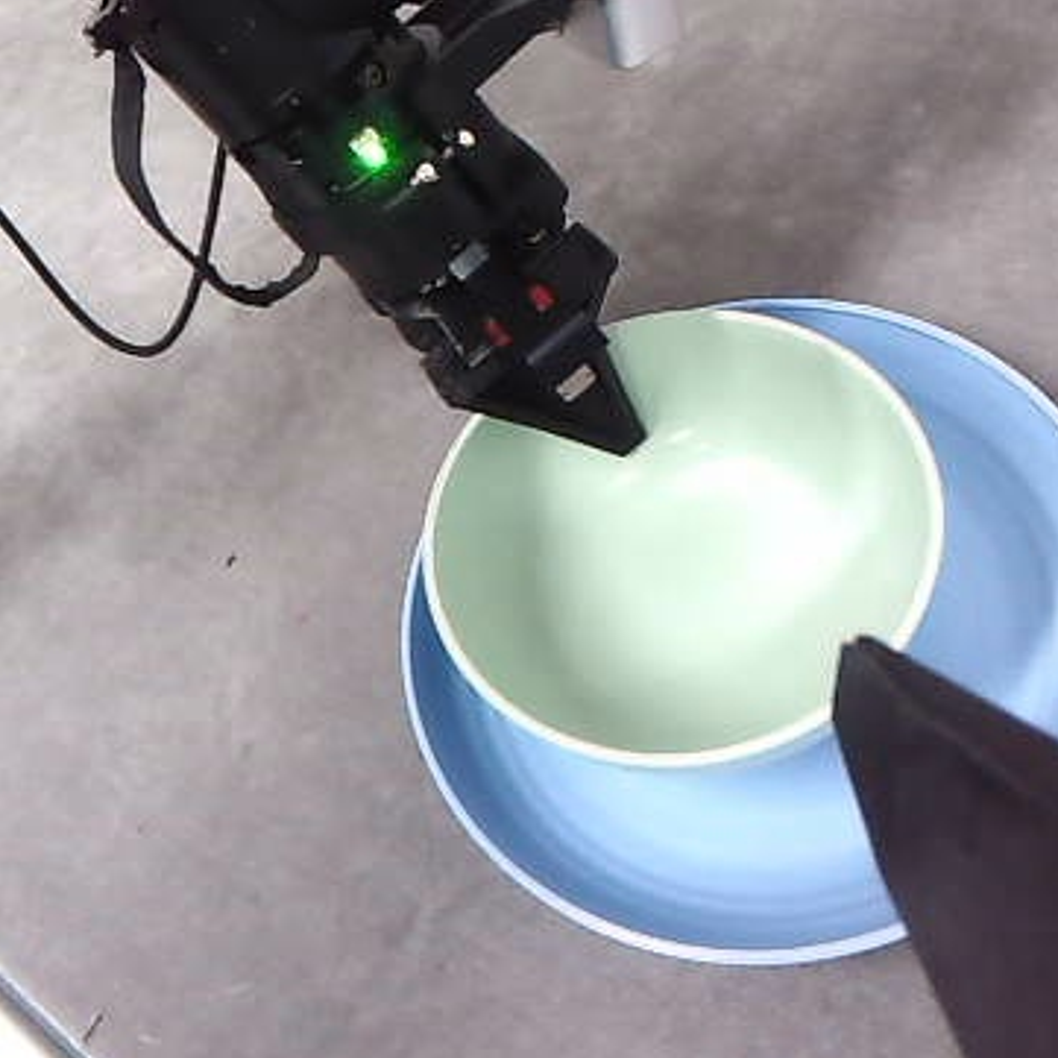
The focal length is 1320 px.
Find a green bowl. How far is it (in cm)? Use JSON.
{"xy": [678, 517], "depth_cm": 38.9}
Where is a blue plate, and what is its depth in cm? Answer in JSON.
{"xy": [1030, 678], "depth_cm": 34.3}
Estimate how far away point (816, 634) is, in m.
0.35
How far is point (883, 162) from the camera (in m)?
0.46
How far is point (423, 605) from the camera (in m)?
0.41
